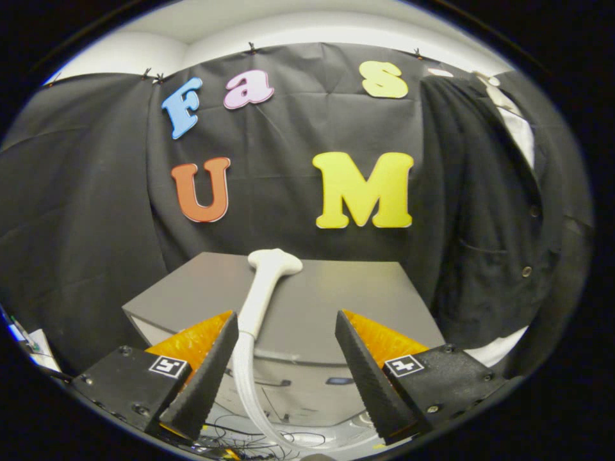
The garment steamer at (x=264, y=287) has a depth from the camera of 290 millimeters.
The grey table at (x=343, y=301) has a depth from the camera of 311 millimeters.
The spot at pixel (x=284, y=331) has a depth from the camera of 237 millimeters.
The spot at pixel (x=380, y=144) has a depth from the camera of 643 millimeters.
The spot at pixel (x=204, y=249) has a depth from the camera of 807 millimeters.
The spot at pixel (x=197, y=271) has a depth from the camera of 388 millimeters.
